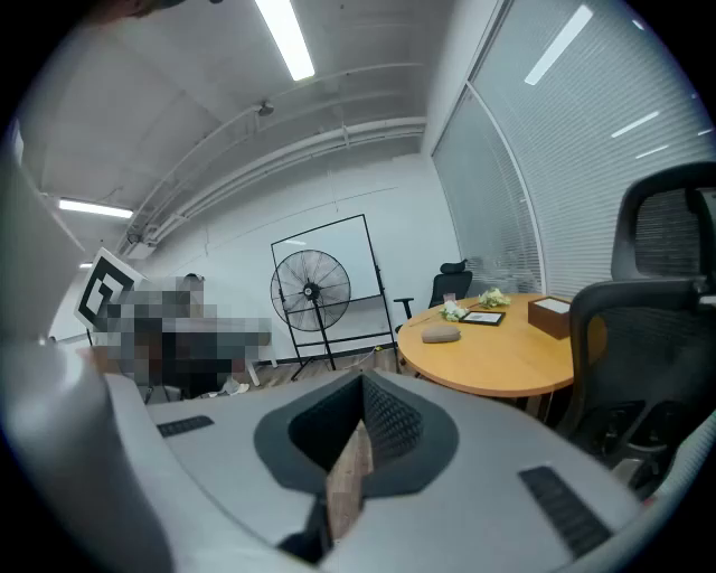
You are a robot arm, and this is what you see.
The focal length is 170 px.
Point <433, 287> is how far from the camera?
Depth: 1.901m.
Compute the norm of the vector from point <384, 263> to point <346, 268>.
approx 0.548m
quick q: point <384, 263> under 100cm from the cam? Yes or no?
no
